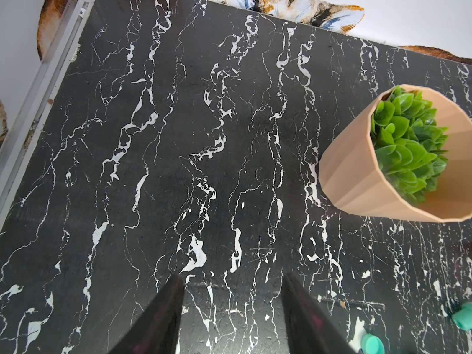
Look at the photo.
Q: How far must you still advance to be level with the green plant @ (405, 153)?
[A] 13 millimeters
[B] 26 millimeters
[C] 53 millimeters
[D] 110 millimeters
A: D
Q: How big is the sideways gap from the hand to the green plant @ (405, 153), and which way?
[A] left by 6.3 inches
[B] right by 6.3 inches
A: B
